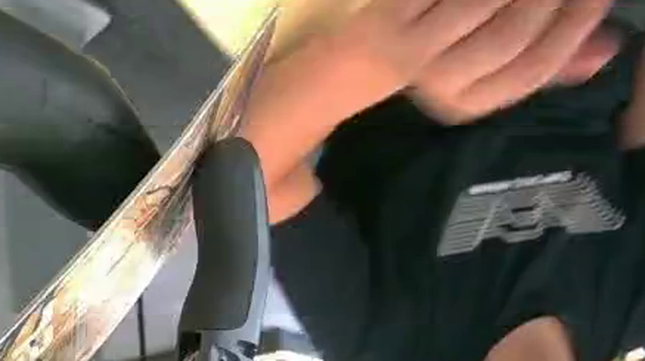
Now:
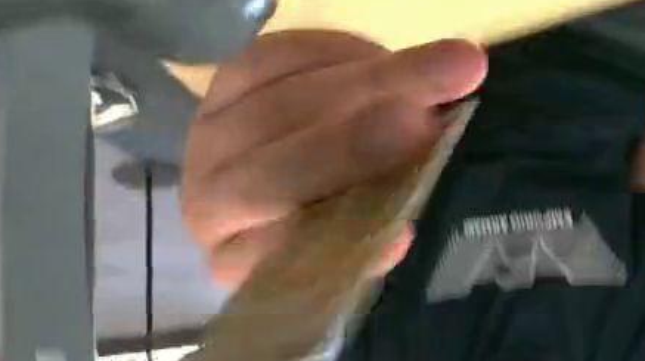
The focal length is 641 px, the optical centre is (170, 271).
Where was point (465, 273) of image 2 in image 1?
[474, 229]
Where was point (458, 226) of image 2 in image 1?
[464, 191]
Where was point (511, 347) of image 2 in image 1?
[523, 299]
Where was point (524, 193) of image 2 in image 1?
[522, 157]
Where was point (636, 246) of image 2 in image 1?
[631, 197]
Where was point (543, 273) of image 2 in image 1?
[547, 224]
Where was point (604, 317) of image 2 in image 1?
[606, 267]
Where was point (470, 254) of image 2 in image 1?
[477, 213]
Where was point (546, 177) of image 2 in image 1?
[543, 139]
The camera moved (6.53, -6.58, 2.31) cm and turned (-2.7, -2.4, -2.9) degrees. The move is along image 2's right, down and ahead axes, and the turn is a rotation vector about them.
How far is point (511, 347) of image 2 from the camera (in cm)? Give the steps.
In image 1: (523, 299)
Lens distortion: small
With the camera's turn undone = (523, 299) rotated by (2.7, 2.4, 2.9) degrees = (557, 288)
Parallax in y = 288 − 347 = -59 px
Pixels from centre = 288 − 271 = 17 px
Depth = (focal length × move down − pixels from centre × move ahead) ÷ parallax = (641 × (-6.58) − 17 × 2.31) ÷ (-59) = (-4217.78 − 39.27) ÷ (-59) = -4257.05 ÷ (-59) = 72.2 cm
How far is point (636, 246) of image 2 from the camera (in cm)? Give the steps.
In image 1: (631, 197)
Lens distortion: too large to triangulate
Estimated depth ≈ 71.5 cm
